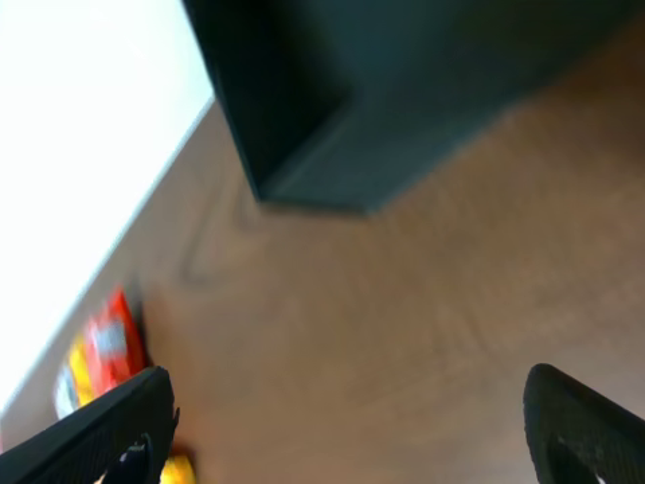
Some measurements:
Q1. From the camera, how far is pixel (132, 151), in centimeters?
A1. 41.3 cm

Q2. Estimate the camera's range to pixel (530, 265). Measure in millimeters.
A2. 189 mm

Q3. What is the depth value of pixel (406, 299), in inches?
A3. 9.2 in

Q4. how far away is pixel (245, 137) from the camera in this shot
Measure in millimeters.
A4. 203 mm

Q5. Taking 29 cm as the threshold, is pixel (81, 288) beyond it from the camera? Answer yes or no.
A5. yes

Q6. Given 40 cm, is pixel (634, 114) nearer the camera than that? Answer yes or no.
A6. yes

